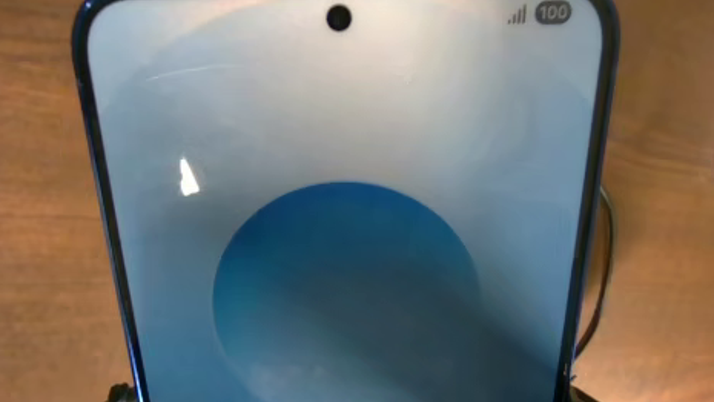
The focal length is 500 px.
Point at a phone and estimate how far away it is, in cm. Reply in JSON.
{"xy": [346, 123], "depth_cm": 7.4}
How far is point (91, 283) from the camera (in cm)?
22.4
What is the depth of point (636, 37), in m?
0.343
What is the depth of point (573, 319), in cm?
8.3
